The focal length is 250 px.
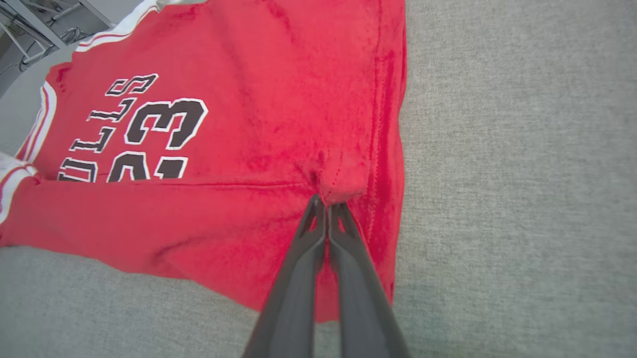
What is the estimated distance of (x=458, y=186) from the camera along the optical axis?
0.120 meters

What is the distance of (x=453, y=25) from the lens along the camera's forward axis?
156 mm

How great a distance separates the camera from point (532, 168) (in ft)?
0.372

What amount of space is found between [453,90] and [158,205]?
18.8 centimetres

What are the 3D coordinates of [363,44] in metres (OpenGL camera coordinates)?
(0.031, 0.090, -0.163)

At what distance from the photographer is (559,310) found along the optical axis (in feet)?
0.307

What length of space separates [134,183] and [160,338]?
0.102 m

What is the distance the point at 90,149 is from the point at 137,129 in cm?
5.8

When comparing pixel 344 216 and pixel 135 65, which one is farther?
pixel 135 65

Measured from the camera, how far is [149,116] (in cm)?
20.4

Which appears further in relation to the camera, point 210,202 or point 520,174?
point 210,202

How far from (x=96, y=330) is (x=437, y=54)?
0.948 ft

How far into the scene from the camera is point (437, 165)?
126 millimetres

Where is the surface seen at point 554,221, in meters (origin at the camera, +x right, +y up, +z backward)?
(0.105, -0.019, -0.104)

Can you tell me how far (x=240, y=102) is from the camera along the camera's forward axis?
176 millimetres

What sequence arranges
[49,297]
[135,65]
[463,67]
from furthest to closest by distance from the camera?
[135,65] → [49,297] → [463,67]

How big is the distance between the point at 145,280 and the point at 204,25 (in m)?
0.228

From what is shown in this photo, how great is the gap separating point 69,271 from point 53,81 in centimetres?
27.0

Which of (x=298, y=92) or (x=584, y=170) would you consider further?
(x=298, y=92)

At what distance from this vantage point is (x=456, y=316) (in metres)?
0.103

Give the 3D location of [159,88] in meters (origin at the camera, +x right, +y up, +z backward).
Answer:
(-0.143, 0.080, -0.216)

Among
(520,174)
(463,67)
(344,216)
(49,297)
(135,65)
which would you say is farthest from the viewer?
(135,65)

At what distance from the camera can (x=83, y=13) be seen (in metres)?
1.589
